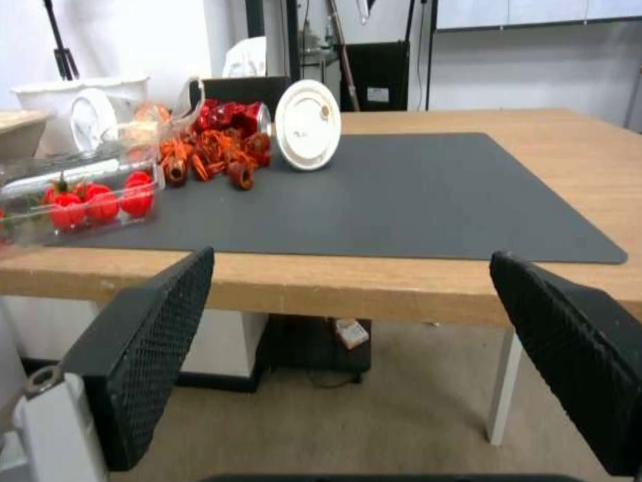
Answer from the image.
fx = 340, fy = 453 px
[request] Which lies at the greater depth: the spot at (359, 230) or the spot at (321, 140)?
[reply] the spot at (321, 140)
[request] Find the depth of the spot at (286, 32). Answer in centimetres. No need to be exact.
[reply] approx. 135 centimeters
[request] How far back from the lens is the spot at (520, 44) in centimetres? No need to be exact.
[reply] approx. 253 centimeters
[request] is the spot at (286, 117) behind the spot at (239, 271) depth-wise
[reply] yes
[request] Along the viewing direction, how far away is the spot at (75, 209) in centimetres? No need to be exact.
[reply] approx. 31 centimeters
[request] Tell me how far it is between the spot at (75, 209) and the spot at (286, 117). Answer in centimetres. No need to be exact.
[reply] approx. 24 centimeters
